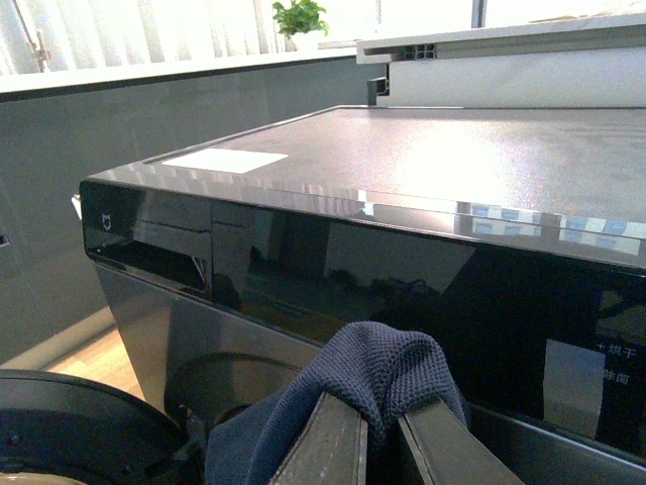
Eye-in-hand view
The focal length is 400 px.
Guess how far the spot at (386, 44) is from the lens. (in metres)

Depth: 0.705 metres.

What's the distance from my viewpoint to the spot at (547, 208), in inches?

Somewhere near 9.4 inches.

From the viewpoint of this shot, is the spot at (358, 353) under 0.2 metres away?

yes

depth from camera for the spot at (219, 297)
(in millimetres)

Its depth is about 329 millimetres.

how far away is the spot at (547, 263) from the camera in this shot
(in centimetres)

18.6 centimetres.

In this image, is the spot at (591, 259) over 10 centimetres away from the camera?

yes

